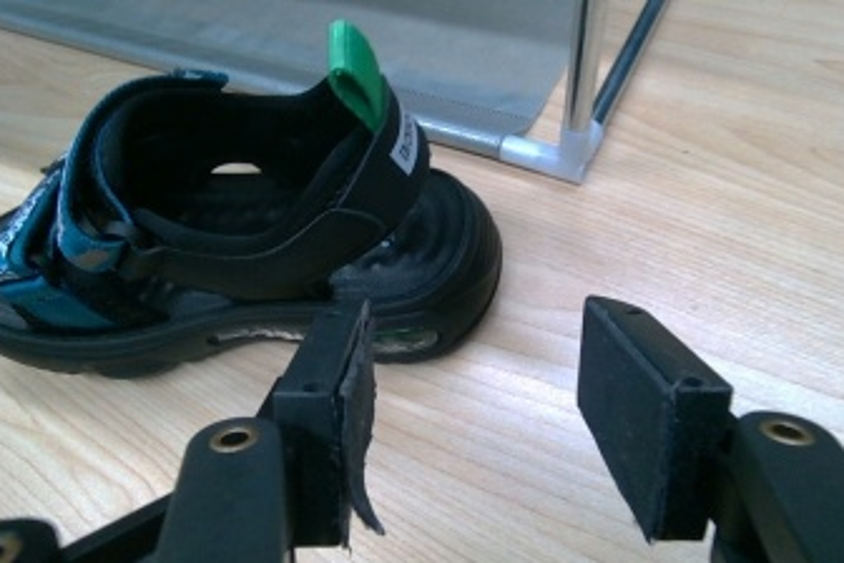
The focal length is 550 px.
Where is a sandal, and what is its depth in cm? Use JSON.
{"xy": [229, 209], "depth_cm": 20.7}
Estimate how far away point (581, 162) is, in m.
0.21
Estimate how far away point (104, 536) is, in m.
0.06
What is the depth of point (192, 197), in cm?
21.2
